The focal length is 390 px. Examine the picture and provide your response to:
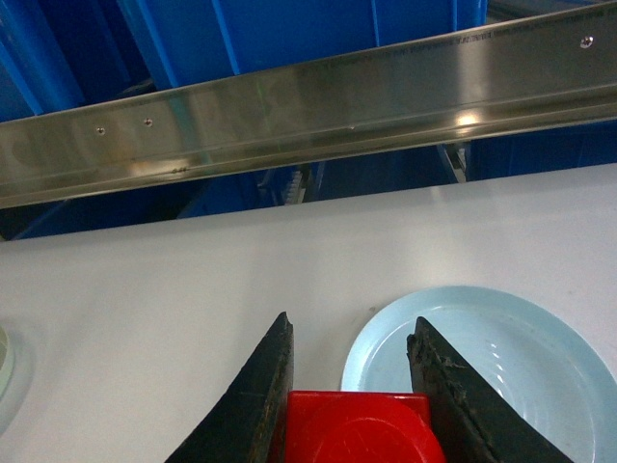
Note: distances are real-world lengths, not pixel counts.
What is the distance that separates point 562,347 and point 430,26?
0.912 ft

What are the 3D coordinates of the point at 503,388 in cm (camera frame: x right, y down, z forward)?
(13.5, 10.8, 27.7)

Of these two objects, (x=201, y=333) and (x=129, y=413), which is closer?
(x=129, y=413)

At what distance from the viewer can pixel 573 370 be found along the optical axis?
0.272 meters

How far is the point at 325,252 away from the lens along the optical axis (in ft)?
1.391

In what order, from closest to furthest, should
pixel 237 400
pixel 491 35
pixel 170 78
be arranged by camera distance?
1. pixel 237 400
2. pixel 491 35
3. pixel 170 78

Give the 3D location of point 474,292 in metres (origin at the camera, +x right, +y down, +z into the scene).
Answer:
(0.134, 0.046, 0.326)

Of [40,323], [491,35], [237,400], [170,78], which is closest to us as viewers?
[237,400]

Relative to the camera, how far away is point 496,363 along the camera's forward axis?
291 millimetres

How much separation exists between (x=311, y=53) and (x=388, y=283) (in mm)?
225

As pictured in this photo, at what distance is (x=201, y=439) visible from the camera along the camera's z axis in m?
0.060

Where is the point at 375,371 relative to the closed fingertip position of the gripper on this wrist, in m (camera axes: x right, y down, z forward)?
(0.038, 0.083, 0.205)

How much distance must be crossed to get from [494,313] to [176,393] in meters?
0.281

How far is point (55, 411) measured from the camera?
347 millimetres

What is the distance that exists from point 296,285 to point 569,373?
24.2 cm

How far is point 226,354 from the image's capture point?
14.00 inches

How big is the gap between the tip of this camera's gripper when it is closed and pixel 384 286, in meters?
0.278

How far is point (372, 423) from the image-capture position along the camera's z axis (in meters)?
0.069

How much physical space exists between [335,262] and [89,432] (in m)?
0.269

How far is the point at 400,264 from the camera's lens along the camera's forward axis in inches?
15.30

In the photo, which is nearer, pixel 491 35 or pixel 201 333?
pixel 491 35

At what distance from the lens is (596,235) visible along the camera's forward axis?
36.4cm

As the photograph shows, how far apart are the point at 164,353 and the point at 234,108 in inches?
9.77

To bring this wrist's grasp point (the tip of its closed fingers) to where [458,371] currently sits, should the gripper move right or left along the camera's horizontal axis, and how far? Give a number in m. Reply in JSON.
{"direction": "right", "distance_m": 0.019}

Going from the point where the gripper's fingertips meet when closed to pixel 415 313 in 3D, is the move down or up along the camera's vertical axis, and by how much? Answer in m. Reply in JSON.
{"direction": "down", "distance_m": 0.042}

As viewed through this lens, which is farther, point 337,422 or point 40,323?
point 40,323

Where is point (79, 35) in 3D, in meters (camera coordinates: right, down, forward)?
(-0.257, -0.221, 0.414)
